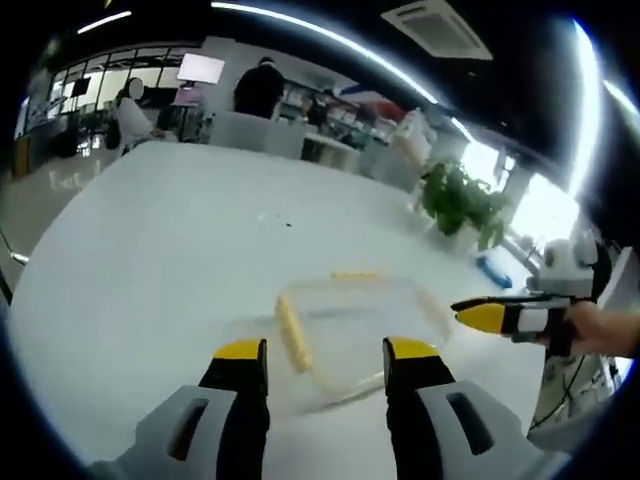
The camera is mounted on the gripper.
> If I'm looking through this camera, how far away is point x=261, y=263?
Roughly 0.30 m.
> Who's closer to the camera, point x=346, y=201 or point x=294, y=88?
Going with point x=346, y=201.
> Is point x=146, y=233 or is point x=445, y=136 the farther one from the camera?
point x=445, y=136
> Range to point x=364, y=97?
It's 3.73 m away.
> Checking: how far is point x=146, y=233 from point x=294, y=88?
They're about 4.45 m apart.
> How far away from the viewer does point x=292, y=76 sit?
I'd say 3.31 m.
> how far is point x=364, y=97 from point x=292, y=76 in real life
The distance is about 1.58 m.
